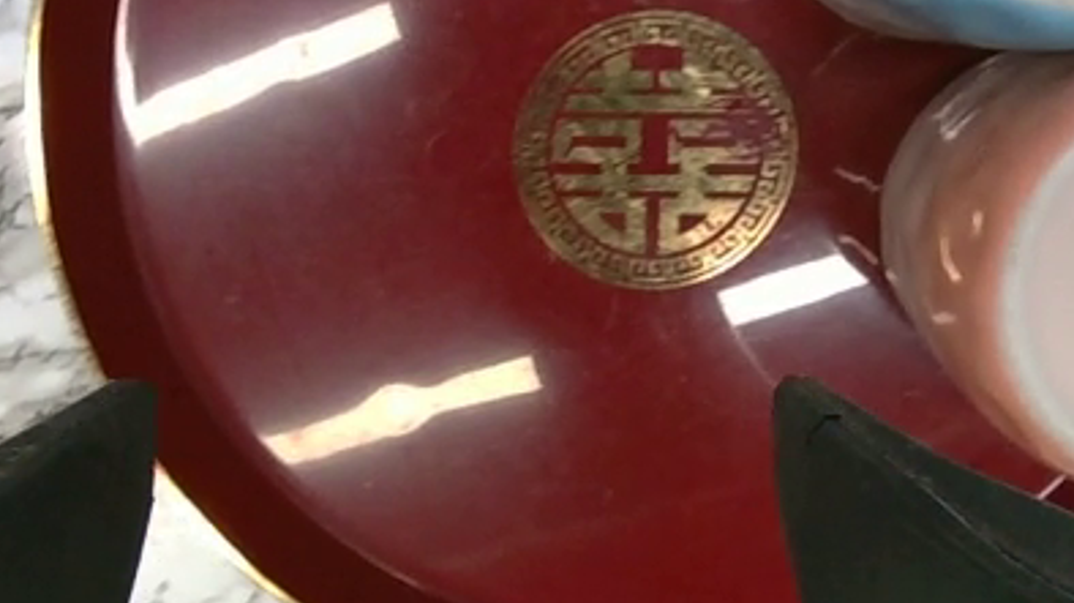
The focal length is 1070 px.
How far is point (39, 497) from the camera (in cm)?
11.2
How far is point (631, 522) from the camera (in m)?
0.30
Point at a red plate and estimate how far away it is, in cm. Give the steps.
Location: (445, 91)
Endpoints: (75, 295), (904, 44)
Span in the image = sqrt((904 - 75)^2 + (295 - 44)^2) = 866 px
True span ≈ 21.5 cm
Distance from the camera = focal length * true span / span in the image = 1070 * 21.5 / 866 = 26.6 cm
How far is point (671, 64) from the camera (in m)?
0.26
